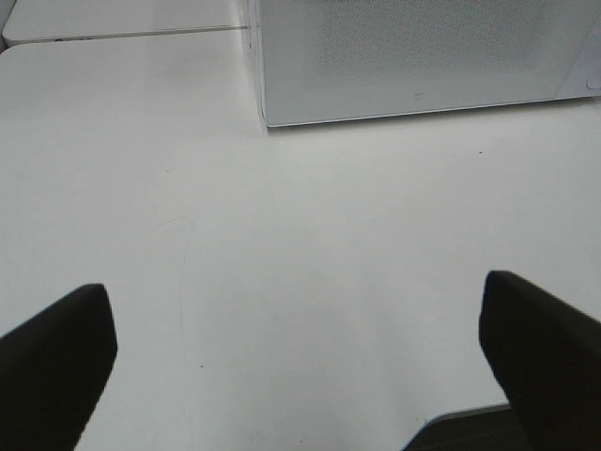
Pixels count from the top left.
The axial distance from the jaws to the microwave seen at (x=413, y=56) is 403 mm.
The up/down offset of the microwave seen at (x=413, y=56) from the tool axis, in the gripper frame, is 45 mm up.
